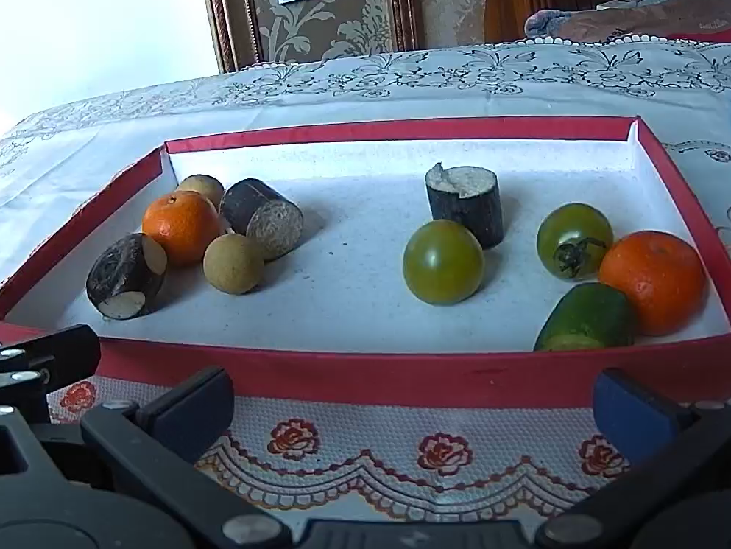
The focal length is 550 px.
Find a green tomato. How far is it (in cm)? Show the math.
Location: (442, 260)
Endpoints: (443, 220), (443, 304)
Apparent span = 304 − 220 = 84 px
Physical span ≈ 3.3 cm
Distance from the camera = focal length × physical span ÷ apparent span = 550 × 3.3 ÷ 84 = 21.6 cm
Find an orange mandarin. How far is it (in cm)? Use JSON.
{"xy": [181, 225], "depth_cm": 26.0}
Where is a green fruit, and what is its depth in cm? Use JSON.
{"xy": [588, 319], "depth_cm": 16.6}
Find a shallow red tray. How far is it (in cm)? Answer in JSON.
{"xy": [356, 372], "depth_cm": 17.0}
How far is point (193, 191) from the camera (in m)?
0.280
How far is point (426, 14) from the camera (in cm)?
112.2
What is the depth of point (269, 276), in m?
0.259
